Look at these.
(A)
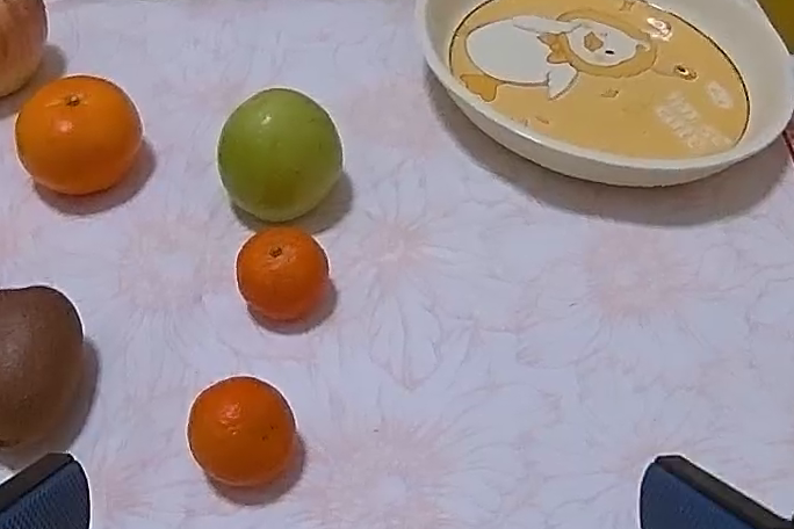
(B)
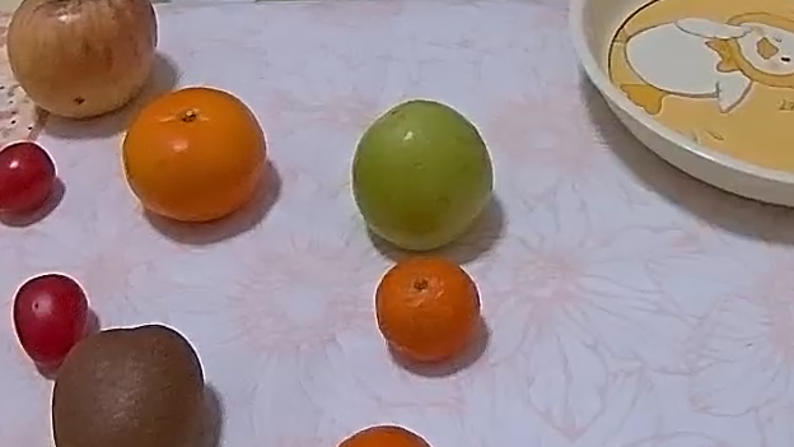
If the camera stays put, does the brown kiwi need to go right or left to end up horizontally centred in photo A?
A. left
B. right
B
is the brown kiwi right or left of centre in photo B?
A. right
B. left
B
